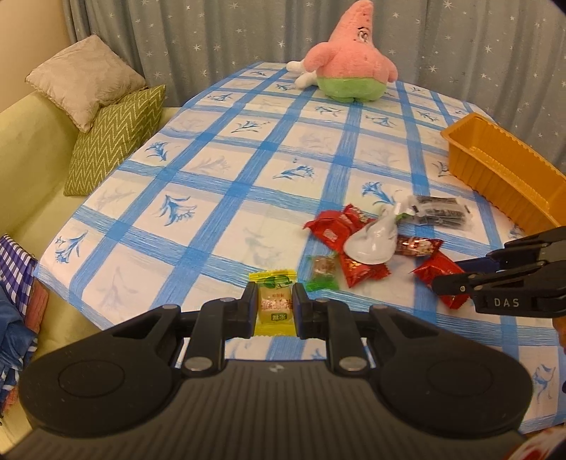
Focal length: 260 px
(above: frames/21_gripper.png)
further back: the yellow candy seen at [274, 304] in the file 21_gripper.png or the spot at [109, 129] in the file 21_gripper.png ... spot at [109, 129] in the file 21_gripper.png
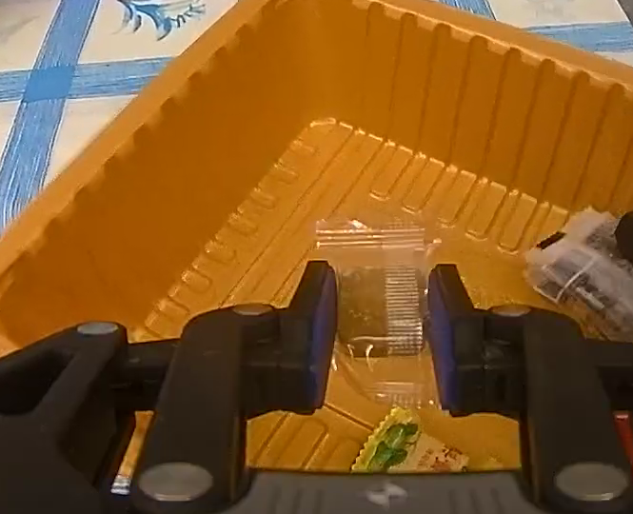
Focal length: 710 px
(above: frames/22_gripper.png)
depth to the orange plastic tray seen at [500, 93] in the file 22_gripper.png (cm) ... 27
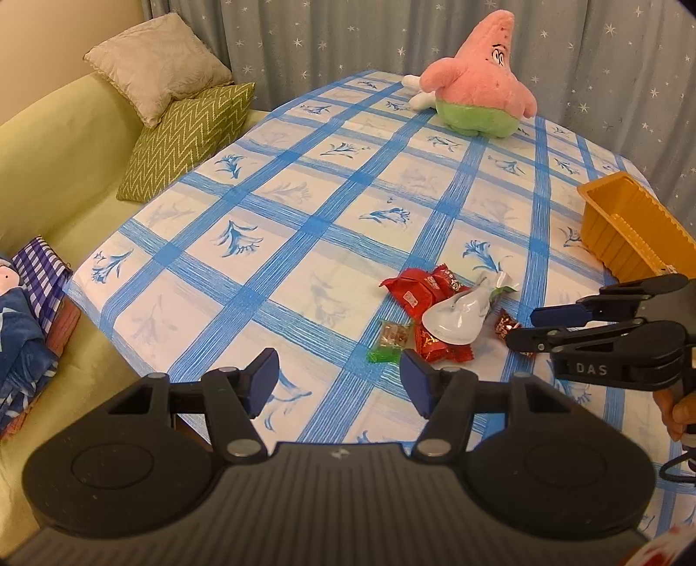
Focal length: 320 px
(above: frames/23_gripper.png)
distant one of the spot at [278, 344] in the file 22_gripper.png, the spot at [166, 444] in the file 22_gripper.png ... spot at [278, 344] in the file 22_gripper.png
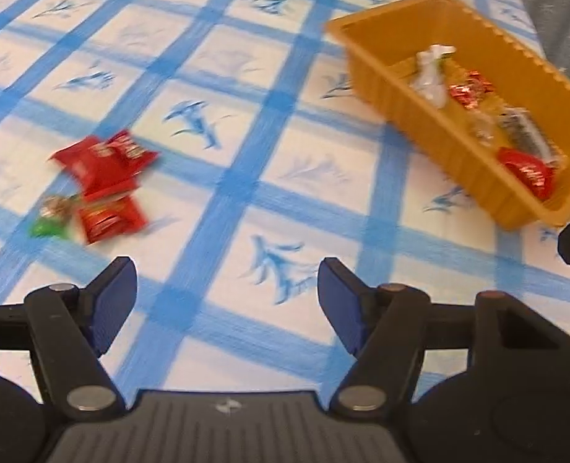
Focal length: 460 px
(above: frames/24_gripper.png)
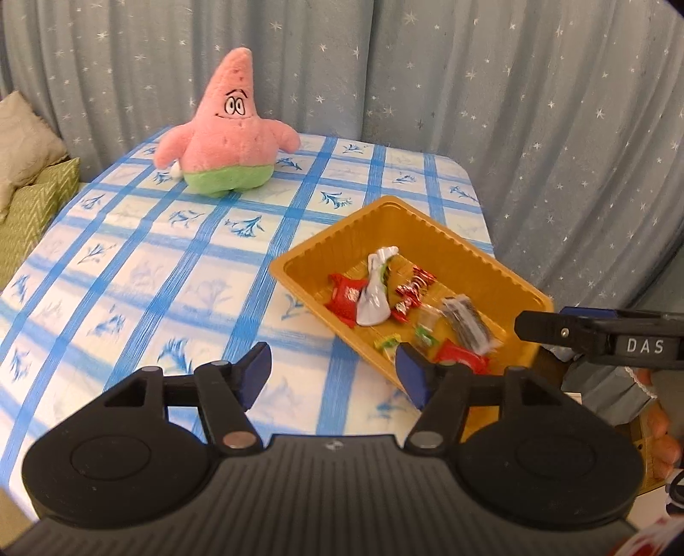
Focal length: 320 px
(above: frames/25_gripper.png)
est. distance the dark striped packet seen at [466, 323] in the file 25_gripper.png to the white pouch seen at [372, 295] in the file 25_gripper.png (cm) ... 11
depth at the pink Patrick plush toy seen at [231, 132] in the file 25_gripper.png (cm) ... 43
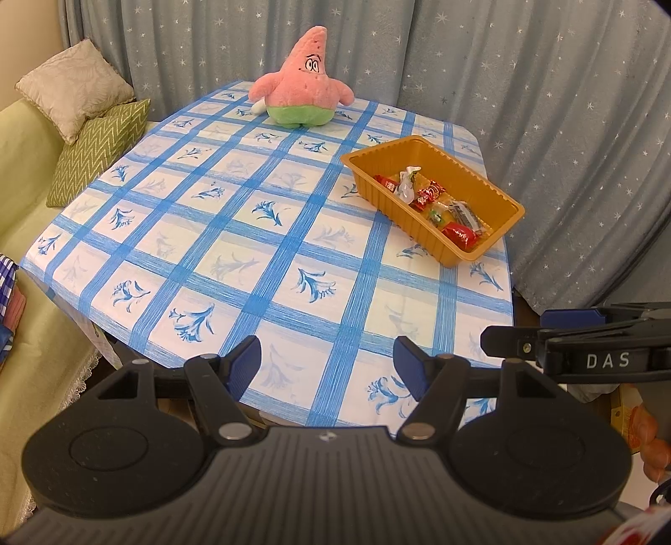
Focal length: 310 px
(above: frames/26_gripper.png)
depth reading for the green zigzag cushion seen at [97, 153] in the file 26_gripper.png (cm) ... 83
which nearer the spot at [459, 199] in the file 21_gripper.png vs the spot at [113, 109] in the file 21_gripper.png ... spot at [459, 199] in the file 21_gripper.png
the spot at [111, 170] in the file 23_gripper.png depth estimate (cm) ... 88
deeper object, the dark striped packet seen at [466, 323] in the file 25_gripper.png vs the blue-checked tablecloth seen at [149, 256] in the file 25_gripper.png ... blue-checked tablecloth
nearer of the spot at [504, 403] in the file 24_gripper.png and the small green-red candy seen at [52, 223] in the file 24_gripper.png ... spot at [504, 403] in the file 24_gripper.png
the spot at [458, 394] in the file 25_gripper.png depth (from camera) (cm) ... 8
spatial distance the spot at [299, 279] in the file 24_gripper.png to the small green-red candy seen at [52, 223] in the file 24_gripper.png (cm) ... 18
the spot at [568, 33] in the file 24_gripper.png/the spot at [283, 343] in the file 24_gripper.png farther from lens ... spot at [568, 33] in the file 24_gripper.png
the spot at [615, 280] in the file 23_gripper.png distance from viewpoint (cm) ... 30
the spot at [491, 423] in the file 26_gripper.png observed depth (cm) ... 6
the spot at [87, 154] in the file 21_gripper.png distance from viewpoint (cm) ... 77
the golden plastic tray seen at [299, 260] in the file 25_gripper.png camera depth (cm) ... 35
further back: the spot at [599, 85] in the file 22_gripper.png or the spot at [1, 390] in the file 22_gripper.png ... spot at [599, 85] in the file 22_gripper.png
